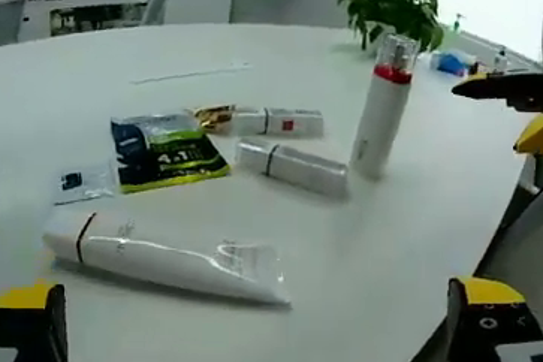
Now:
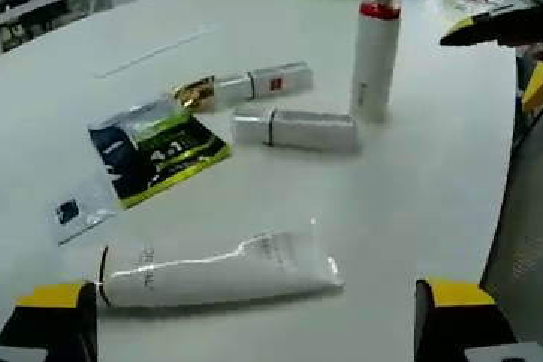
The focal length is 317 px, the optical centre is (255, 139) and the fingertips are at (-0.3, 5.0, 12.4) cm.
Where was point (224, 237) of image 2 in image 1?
[201, 237]
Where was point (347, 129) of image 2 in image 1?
[338, 176]
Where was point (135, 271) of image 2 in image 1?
[111, 239]
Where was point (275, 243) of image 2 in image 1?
[241, 253]
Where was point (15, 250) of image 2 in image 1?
[14, 198]
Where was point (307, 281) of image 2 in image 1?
[261, 292]
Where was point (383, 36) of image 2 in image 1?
[392, 99]
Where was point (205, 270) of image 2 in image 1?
[173, 256]
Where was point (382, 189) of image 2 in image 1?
[357, 236]
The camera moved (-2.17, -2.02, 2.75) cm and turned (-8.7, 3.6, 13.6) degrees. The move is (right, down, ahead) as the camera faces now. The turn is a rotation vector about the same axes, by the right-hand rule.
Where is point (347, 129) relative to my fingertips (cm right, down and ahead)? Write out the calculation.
Same point in image 1: (338, 176)
Lens distortion: small
With the camera's turn undone = (338, 176) rotated by (8.7, -3.6, -13.6) degrees = (318, 110)
Shift in x = 318 - 347 = -29 px
Pixels from centre = 318 - 255 = 63 px
Depth = (focal length × move right - pixels from centre × move ahead) / shift = (317 × (-2.17) - 63 × 2.75) / (-29) = (-687.89 - 173.25) / (-29) = -861.14 / (-29) = 29.7 cm
Right of the camera ≈ 8.9 cm
Down from the camera ≈ -1.0 cm
From the fingertips = (right, down, depth) - fingertips = (8.9, -1.0, 29.7) - (-0.3, 5.0, 12.4) = (9.2, -6.0, 17.3) cm
Between the fingers? no
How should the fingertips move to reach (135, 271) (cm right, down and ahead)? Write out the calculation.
Same point in image 1: (111, 239)
Lens distortion: significant, but it mostly cancels in the depth
With the camera's turn undone = (111, 239) rotated by (8.7, -3.6, -13.6) degrees = (115, 223)
Shift in y = 223 - 271 = -48 px
Pixels from centre = 223 - 139 = 84 px
Depth = (focal length × move down - pixels from centre × move ahead) / shift = (317 × (-2.02) - 84 × 2.75) / (-48) = (-640.34 - 231) / (-48) = -871.34 / (-48) = 18.2 cm
Right of the camera ≈ -7.8 cm
Down from the camera ≈ 8.5 cm
From the fingertips = (right, down, depth) - fingertips = (-7.8, 8.5, 18.2) - (-0.3, 5.0, 12.4) = (-7.5, 3.5, 5.8) cm
Between the fingers? no
